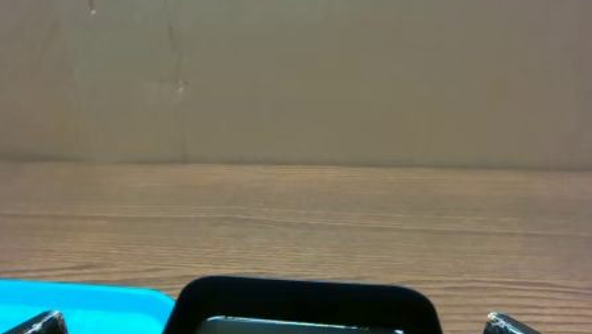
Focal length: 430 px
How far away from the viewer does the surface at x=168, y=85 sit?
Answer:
Approximately 24 inches.
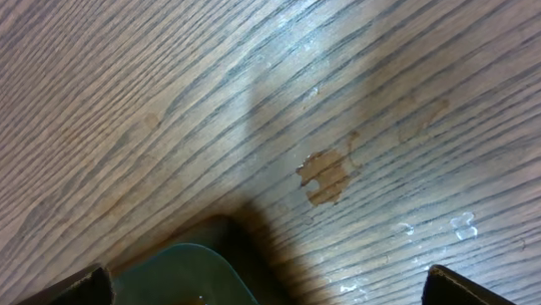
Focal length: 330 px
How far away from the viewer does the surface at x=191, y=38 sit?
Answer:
Approximately 7 inches.
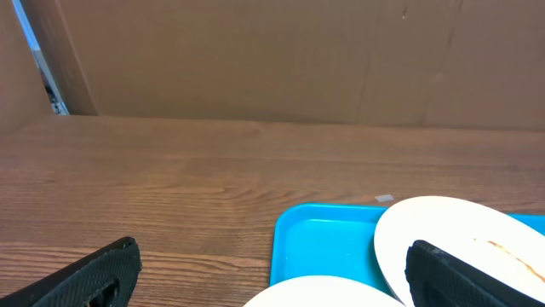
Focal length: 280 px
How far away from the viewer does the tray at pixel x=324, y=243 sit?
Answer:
Approximately 12 inches.
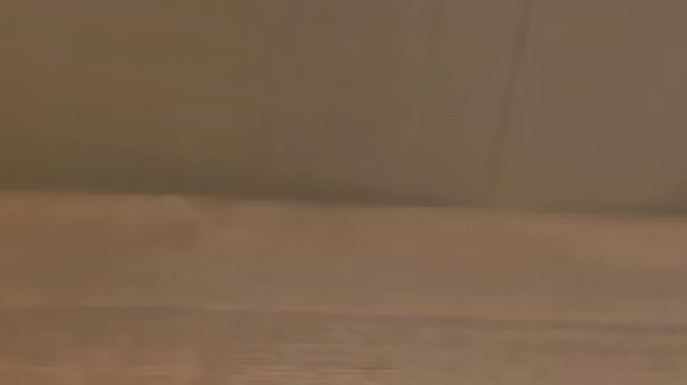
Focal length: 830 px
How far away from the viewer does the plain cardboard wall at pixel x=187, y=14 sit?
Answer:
Approximately 23 inches.
